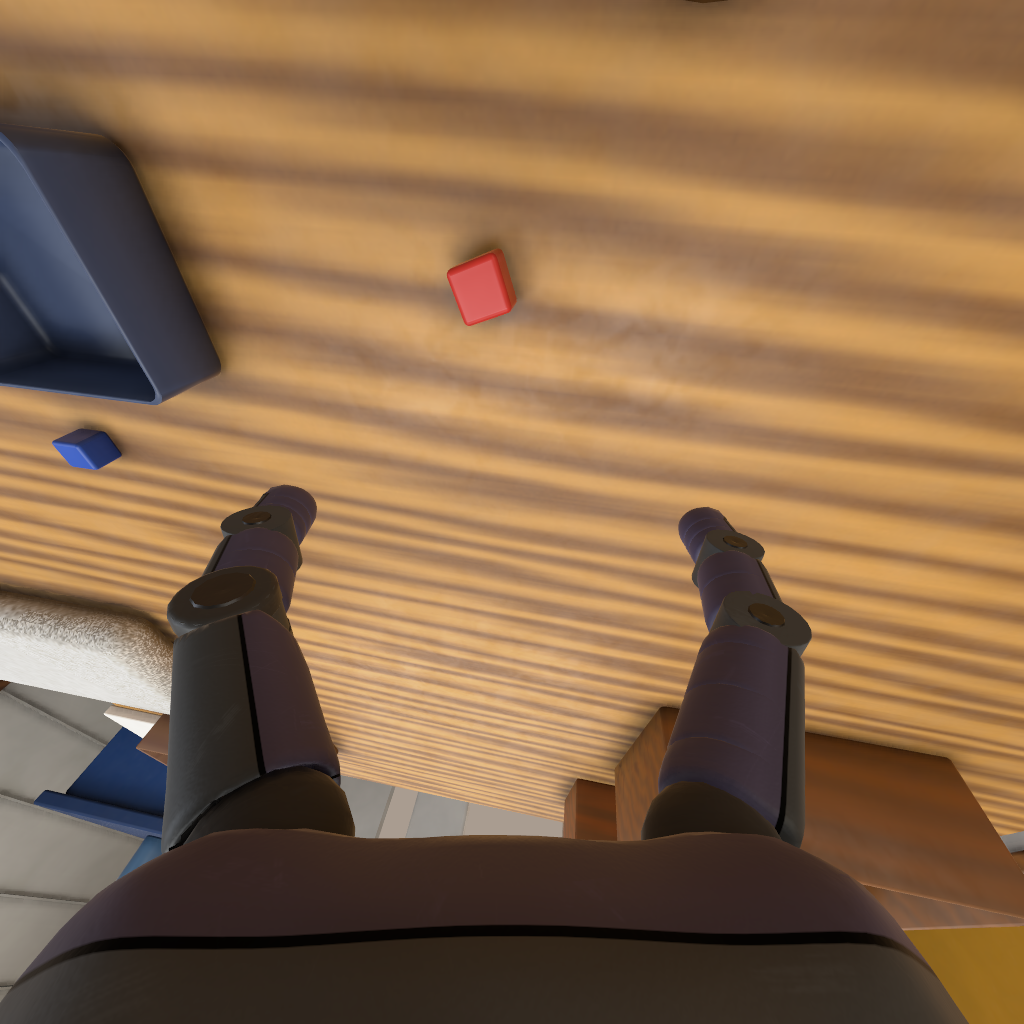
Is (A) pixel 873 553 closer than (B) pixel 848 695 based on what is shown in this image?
Yes

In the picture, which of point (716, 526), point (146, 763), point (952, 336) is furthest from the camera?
point (146, 763)

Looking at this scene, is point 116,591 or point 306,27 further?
point 116,591

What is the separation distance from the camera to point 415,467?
388mm

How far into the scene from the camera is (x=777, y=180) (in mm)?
214

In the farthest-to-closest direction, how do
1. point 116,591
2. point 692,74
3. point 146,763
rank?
1. point 146,763
2. point 116,591
3. point 692,74

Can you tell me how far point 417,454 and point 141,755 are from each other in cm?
235.6

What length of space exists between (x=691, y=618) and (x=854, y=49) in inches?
18.36

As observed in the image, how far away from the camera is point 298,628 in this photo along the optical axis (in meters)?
0.661

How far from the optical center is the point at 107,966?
2.8 centimetres

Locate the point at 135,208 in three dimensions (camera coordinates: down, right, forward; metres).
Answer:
(-0.210, -0.261, 0.260)

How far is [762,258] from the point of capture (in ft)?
0.777

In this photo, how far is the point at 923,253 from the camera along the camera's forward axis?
0.734 feet

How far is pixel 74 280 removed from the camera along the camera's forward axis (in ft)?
1.022

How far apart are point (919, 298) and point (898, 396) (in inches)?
2.67

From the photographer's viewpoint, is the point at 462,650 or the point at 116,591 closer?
the point at 462,650

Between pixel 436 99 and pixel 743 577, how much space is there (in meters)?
0.297

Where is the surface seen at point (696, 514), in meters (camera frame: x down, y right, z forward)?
(0.001, 0.065, 0.132)

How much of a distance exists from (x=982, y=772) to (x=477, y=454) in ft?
3.134

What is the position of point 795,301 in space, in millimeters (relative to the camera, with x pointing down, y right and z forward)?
(-139, 188, 248)

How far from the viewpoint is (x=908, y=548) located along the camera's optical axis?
14.05 inches

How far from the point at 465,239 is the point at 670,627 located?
47.7 cm

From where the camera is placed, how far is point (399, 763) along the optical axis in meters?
1.114
